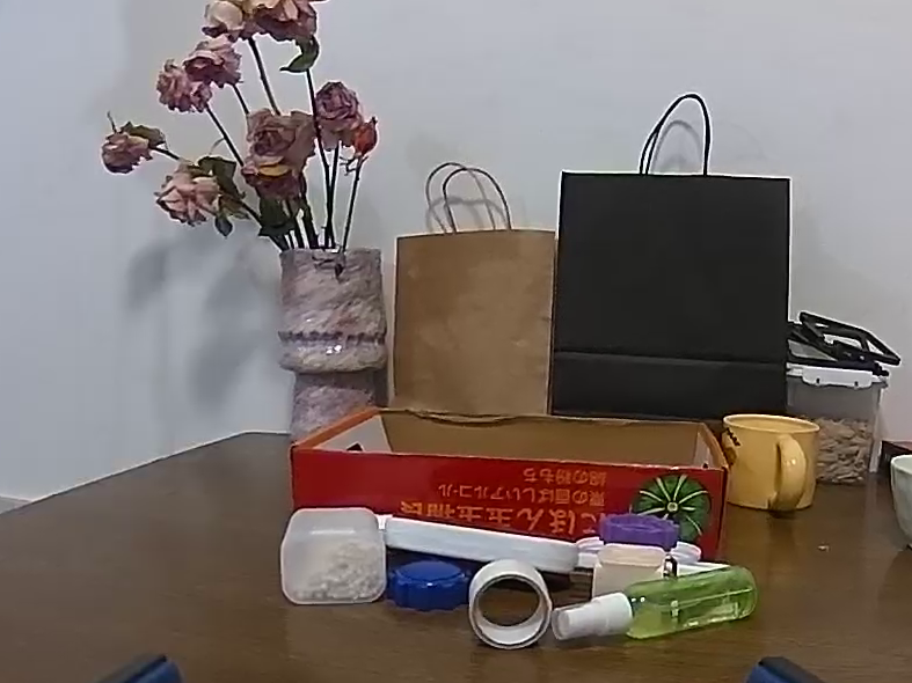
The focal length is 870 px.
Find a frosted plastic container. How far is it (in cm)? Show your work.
Location: (333, 557)
Edges: (279, 555), (385, 555)
Span in the image = 385 - 279 = 106 px
Real span ≈ 6.7 cm
Distance from the camera = focal length * real span / span in the image = 870 * 6.7 / 106 = 55.0 cm
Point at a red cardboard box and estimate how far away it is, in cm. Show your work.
Location: (545, 479)
Edges: (297, 442), (724, 491)
Span in the image = sqrt((724 - 297)^2 + (491 - 442)^2) = 430 px
Real span ≈ 33.5 cm
Distance from the camera = focal length * real span / span in the image = 870 * 33.5 / 430 = 67.8 cm
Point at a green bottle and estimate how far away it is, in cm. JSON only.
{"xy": [693, 599], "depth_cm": 48.6}
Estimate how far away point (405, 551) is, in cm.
58.1
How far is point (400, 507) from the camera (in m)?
0.650
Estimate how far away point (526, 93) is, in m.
0.999
